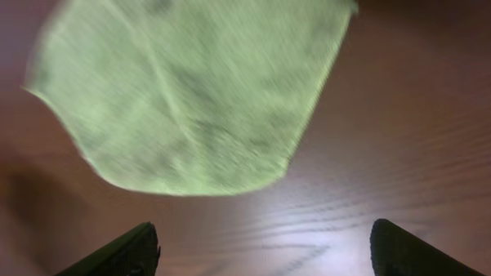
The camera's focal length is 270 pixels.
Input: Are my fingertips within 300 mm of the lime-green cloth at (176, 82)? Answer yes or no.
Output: Yes.
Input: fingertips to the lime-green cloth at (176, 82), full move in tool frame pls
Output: Left by 81 mm, then up by 21 mm, then forward by 188 mm.
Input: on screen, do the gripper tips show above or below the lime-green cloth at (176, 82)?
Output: Below.
